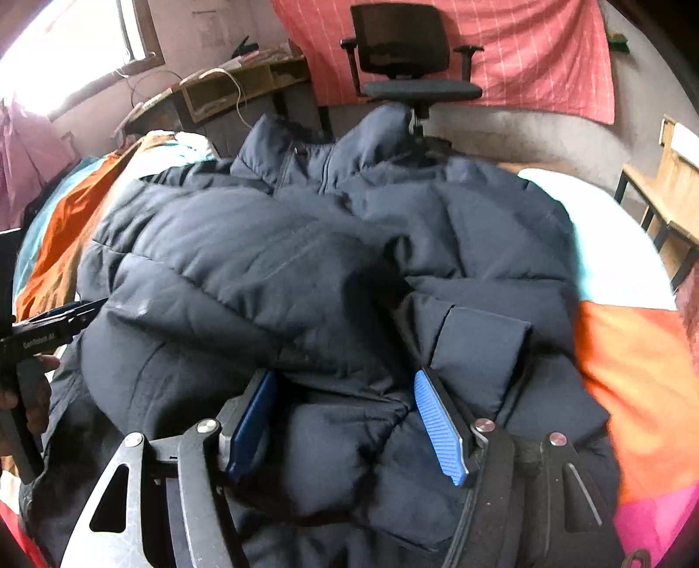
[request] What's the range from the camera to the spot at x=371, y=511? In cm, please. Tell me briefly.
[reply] Looks like 8 centimeters.
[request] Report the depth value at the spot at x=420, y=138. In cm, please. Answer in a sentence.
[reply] The depth is 107 centimeters.
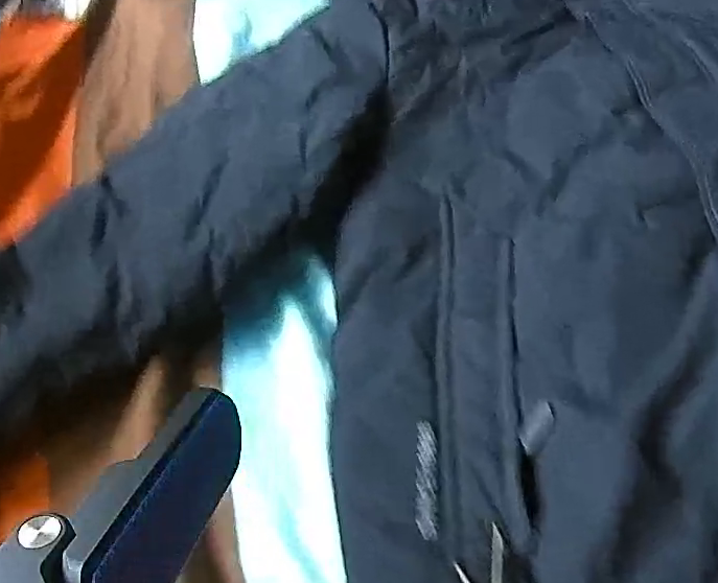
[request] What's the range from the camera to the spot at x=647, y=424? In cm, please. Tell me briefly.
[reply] Looks like 24 centimeters.
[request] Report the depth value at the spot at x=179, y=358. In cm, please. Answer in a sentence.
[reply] The depth is 41 centimeters.
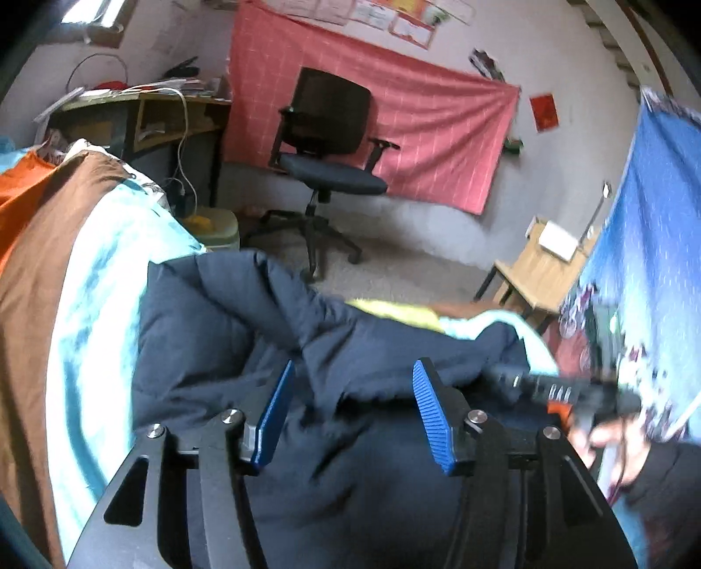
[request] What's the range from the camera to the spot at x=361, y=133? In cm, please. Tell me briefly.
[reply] Looks like 129 centimeters.
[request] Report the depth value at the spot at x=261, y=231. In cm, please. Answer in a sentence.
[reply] The depth is 128 centimeters.
